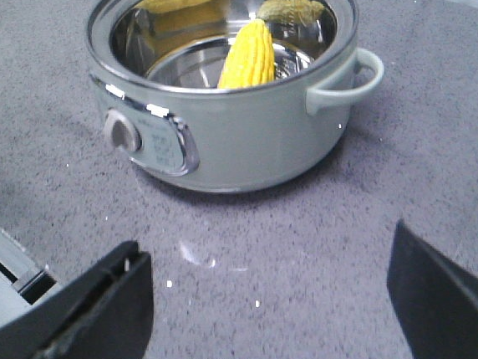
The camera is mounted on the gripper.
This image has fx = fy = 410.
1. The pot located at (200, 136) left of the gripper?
Yes
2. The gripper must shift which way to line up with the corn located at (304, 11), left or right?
right
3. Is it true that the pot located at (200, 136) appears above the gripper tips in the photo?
Yes
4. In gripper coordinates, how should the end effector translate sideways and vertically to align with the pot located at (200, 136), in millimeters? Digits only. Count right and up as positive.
(-50, -26)
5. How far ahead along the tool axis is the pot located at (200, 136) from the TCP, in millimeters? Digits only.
199
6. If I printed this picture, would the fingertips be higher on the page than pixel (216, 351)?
Yes
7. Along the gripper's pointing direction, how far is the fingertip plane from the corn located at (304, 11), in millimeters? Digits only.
352
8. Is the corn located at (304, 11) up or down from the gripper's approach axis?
up
